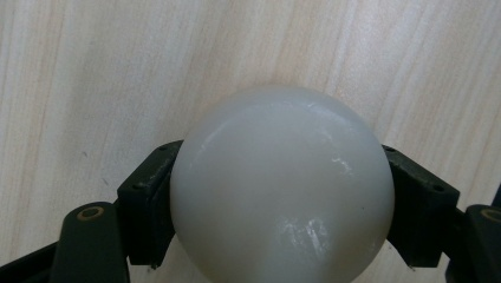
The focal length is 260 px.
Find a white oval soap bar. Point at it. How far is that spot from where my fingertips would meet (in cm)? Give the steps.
Where the fingertips would meet: at (272, 158), depth ≈ 11.4 cm
White oval soap bar: at (282, 181), depth ≈ 6.7 cm
Ahead = object depth − fingertip depth = 6.7 − 11.4 = -4.7 cm
Right of the fingertips ≈ -0.1 cm
Down from the fingertips ≈ 0.3 cm
Distance = √(ahead² + right² + down²) = √((-4.7)² + (-0.1)² + 0.3²) = 4.7 cm
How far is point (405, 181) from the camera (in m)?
0.074
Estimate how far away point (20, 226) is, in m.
0.108
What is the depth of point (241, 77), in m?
0.100
